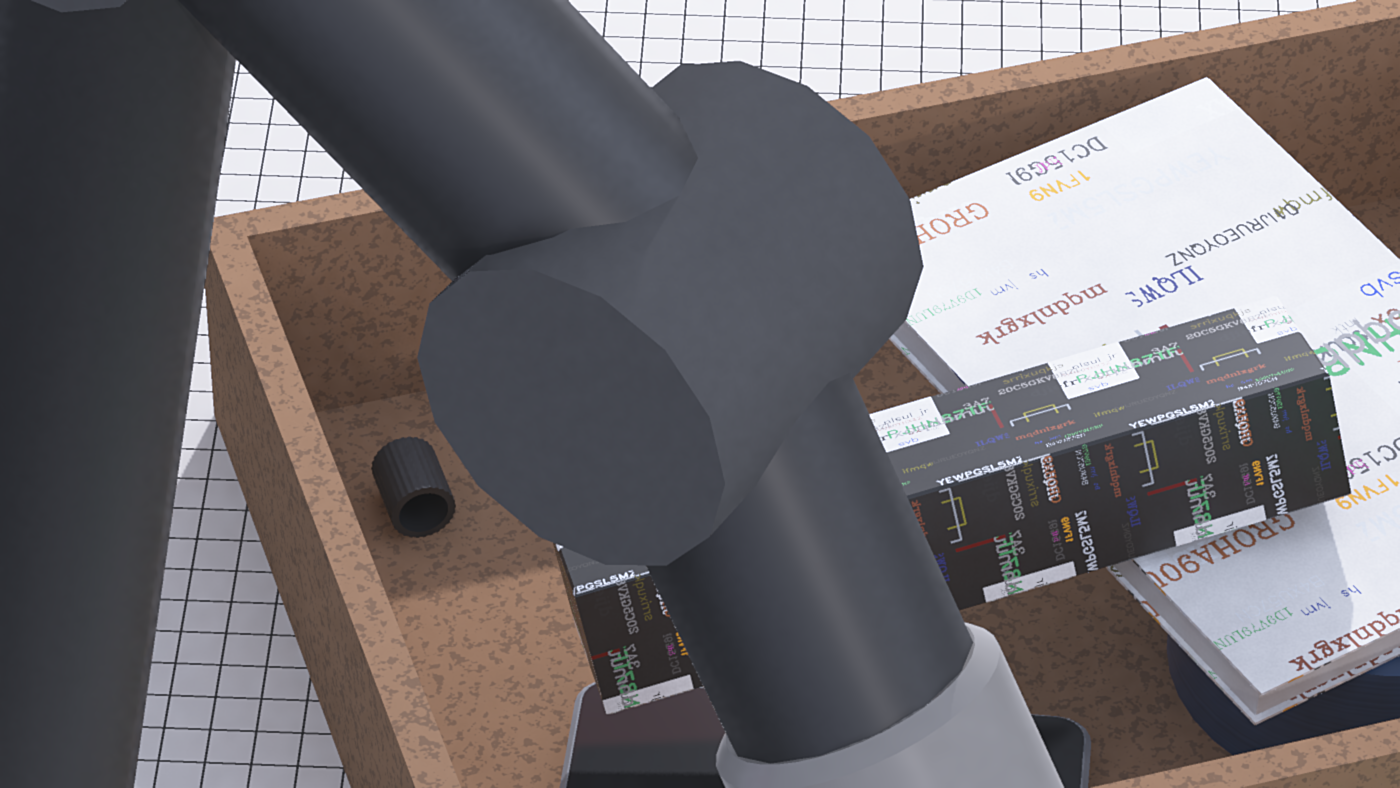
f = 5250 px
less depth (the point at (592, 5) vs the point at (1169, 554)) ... point at (1169, 554)
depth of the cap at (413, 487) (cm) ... 150
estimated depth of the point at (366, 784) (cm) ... 142
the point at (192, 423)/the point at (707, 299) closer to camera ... point at (707, 299)
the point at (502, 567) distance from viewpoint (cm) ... 151
